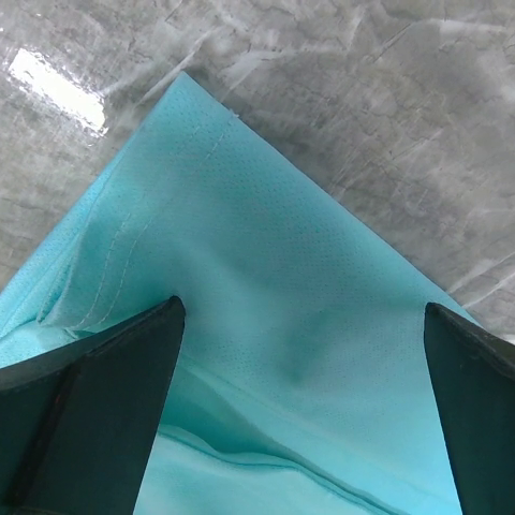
The cloth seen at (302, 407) has a depth from the camera of 18.1 cm.
